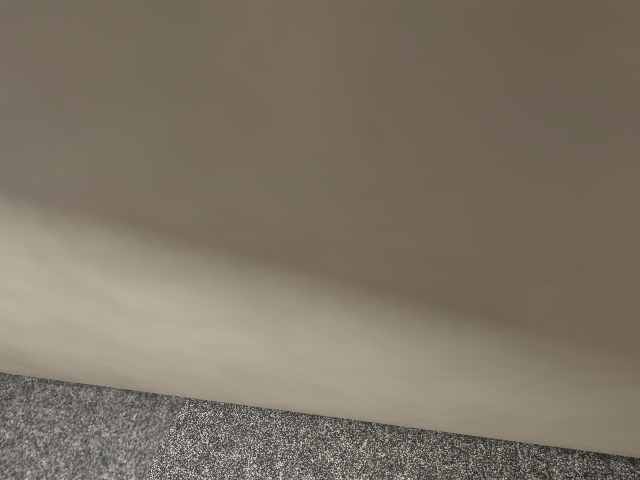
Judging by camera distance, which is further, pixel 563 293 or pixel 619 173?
pixel 563 293

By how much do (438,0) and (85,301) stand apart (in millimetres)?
1325

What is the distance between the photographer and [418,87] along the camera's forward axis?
1.790 feet

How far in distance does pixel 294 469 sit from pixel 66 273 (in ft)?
4.711

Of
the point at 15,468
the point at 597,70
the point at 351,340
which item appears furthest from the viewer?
the point at 15,468

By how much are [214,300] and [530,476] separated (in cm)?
162.8

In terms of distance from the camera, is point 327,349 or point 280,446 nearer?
point 327,349

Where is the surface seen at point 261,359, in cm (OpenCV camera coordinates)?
(-20.8, 42.4, 159.1)

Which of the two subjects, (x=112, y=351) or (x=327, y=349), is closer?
(x=327, y=349)

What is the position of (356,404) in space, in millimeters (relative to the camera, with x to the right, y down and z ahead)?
(156, 702, 1914)

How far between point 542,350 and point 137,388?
2.054 m

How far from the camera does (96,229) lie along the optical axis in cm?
98.1

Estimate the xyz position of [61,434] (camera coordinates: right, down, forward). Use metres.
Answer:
(-1.375, 1.035, 2.385)

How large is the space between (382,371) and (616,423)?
0.840 metres

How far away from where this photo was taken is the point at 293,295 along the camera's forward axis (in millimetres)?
1101

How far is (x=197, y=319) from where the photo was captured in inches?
53.31

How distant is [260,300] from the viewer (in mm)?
1159

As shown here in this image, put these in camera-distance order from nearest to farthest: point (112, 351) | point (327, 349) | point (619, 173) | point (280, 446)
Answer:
point (619, 173), point (327, 349), point (112, 351), point (280, 446)

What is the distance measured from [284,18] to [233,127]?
0.195 m

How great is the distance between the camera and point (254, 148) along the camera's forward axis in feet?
2.242

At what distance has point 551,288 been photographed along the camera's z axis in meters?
0.881

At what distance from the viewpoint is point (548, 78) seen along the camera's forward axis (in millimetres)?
508

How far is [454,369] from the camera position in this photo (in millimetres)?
1356
